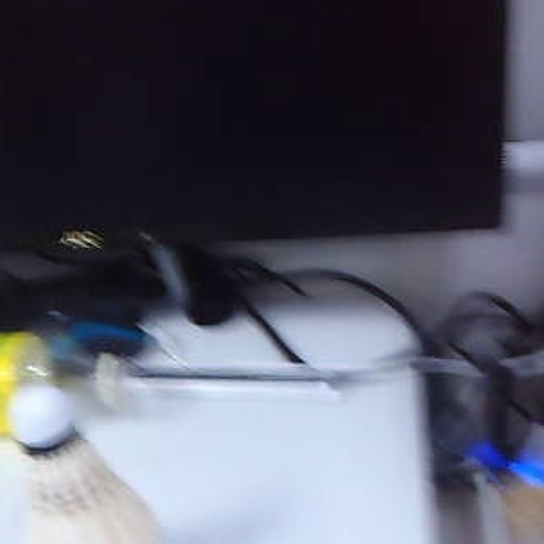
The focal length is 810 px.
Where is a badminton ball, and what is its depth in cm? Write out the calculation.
Location: (94, 532)
Edge pixels: (30, 516), (146, 505)
Apparent size = sqrt((146 - 30)^2 + (516 - 505)^2) = 117 px
Physical size ≈ 5.3 cm
Distance = focal length * physical size / apparent size = 810 * 5.3 / 117 = 36.7 cm
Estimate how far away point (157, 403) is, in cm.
53.4
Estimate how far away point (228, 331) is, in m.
0.615
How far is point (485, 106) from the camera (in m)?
0.465
